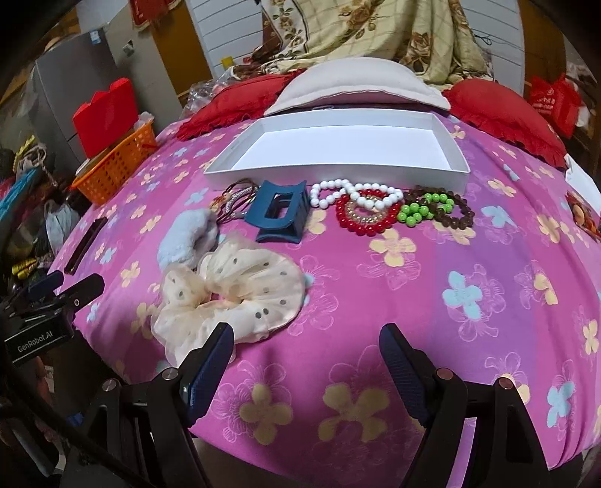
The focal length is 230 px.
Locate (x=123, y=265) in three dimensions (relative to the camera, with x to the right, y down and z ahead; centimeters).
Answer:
(-25.9, -0.2, 26.2)

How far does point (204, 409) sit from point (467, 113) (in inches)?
23.99

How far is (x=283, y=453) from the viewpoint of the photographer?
0.112 m

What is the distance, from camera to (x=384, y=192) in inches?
8.80

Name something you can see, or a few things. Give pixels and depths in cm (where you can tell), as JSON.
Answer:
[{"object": "red bead bracelet", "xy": [364, 223]}, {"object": "pale blue fluffy band", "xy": [184, 240]}, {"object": "cream dotted scrunchie", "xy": [233, 300], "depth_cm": 16.5}, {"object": "empty white tray", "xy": [338, 176], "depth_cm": 24.0}, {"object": "white bead bracelet", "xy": [353, 193]}, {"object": "pink flowered bedspread", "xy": [432, 300], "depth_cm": 15.2}]

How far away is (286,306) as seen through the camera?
16.4 centimetres

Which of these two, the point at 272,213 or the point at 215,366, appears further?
the point at 272,213

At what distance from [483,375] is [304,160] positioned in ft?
1.043

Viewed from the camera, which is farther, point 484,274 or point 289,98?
point 289,98

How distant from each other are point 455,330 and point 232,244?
180 mm

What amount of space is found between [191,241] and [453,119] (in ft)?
1.693

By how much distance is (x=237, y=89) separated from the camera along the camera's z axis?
509mm

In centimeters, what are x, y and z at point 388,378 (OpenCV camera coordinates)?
(5.5, 7.1, 12.9)

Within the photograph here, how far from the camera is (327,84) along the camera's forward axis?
39.8 cm

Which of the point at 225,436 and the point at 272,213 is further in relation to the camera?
the point at 272,213

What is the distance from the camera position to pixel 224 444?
0.120 metres

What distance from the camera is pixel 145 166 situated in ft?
1.661

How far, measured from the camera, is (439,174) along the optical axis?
0.197 meters
